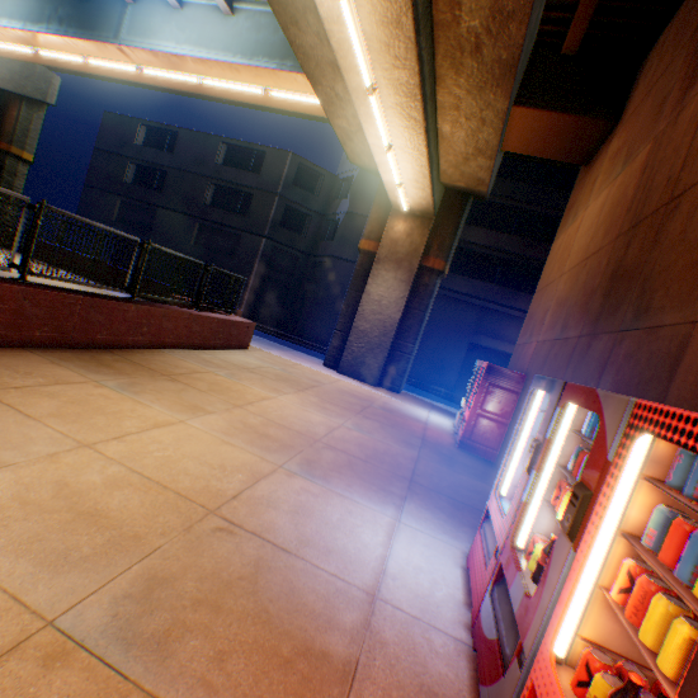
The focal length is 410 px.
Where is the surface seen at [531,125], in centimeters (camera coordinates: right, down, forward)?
(426, -529, 978)

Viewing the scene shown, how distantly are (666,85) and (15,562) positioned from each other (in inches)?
370

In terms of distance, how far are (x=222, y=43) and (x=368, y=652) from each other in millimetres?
13911

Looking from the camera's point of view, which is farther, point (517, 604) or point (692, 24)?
point (692, 24)

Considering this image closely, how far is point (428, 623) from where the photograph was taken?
308 cm

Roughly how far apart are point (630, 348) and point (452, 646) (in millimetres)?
3345

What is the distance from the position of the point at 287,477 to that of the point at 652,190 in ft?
18.9

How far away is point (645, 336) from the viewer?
4118mm

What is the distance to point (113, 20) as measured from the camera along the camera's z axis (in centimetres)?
1192

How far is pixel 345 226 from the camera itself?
86.6ft

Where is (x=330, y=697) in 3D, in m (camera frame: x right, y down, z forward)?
(-0.11, 1.88, 2.20)

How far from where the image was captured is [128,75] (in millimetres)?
13730

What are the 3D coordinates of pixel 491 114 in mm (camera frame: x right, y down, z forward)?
(2878, -4767, 8384)

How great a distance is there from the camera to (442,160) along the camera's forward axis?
11.1m

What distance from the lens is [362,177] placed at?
1030 inches

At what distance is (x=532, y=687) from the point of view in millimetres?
1978

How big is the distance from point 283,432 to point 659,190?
5851 millimetres

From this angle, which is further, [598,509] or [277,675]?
[277,675]

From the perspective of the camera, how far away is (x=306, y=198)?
28580mm

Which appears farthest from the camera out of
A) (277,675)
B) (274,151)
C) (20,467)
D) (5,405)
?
(274,151)

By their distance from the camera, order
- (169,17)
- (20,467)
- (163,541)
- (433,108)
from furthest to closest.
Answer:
(169,17) > (433,108) > (20,467) > (163,541)

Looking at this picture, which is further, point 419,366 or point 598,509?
point 419,366

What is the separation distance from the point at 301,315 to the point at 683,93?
24891 millimetres
